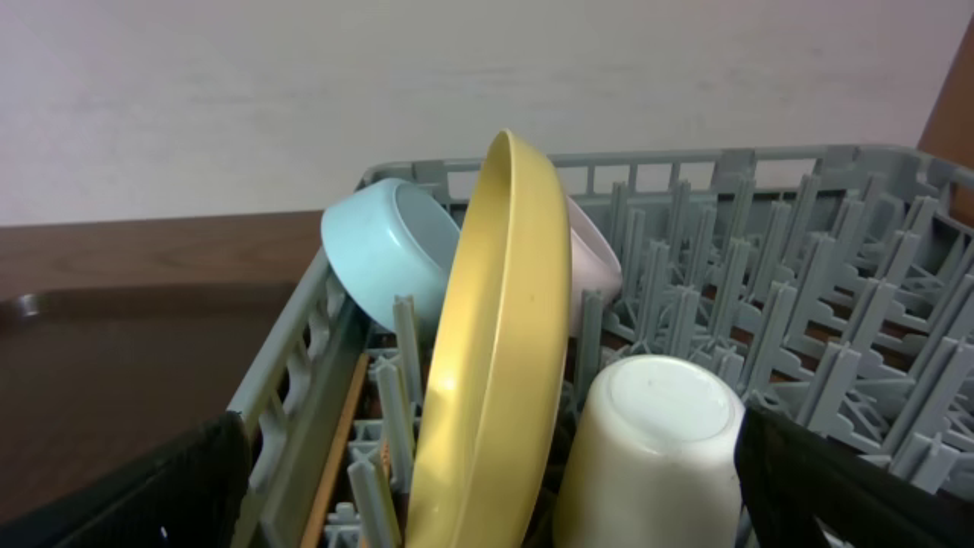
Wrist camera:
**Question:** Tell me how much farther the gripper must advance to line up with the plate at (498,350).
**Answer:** Approx. 1.8 cm.

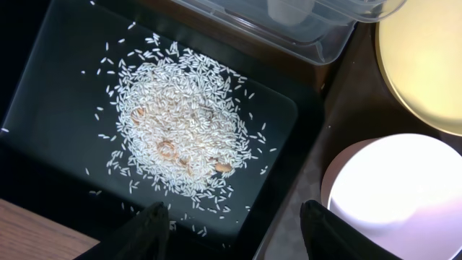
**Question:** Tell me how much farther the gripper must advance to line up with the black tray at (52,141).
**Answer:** Approx. 12.2 cm.

